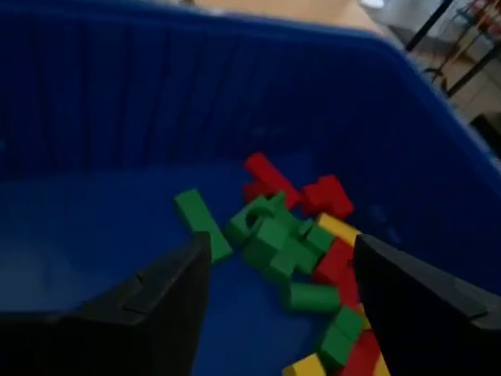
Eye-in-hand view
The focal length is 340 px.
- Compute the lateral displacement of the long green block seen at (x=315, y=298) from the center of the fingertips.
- Estimate: 6 cm to the right.
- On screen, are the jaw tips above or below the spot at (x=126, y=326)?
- In the image, the jaw tips are above the spot at (x=126, y=326).
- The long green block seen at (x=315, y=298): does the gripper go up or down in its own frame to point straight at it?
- Move the gripper down.
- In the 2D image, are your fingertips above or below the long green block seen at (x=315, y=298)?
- The fingertips appear above the long green block seen at (x=315, y=298) in the 2D image.
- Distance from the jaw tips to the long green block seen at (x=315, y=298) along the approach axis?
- 21 cm forward.
